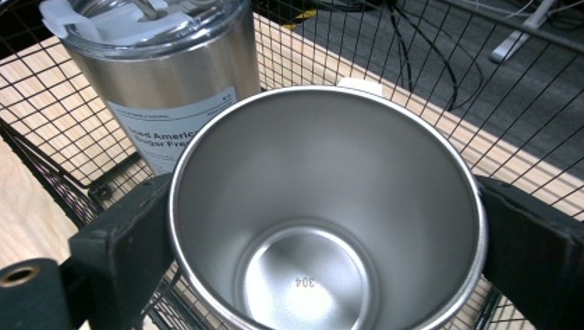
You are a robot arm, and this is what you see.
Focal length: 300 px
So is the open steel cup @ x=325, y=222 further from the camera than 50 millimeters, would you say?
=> yes
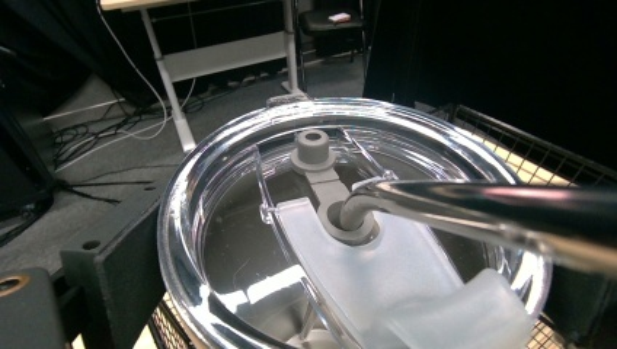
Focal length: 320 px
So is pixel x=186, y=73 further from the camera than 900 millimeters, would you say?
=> yes
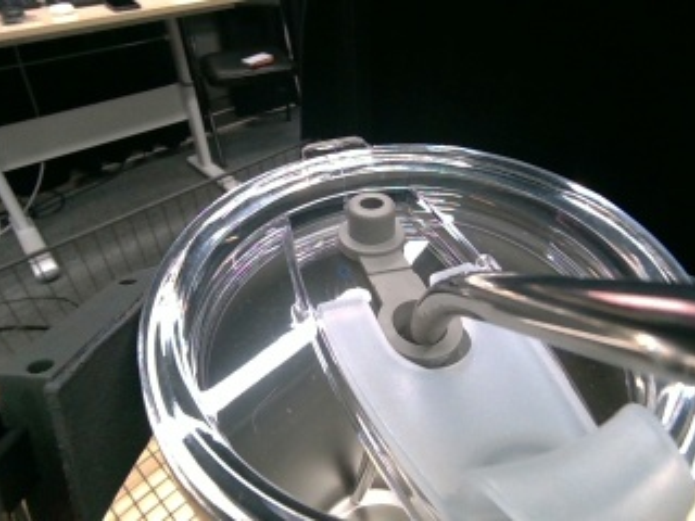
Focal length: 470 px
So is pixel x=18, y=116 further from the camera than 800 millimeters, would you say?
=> yes
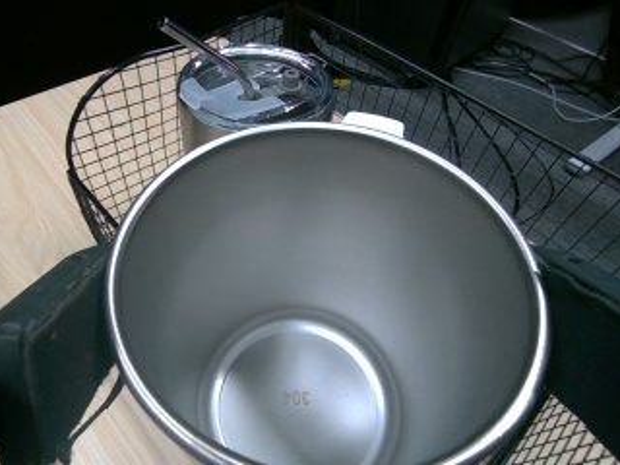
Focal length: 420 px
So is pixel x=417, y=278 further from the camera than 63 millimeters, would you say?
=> yes
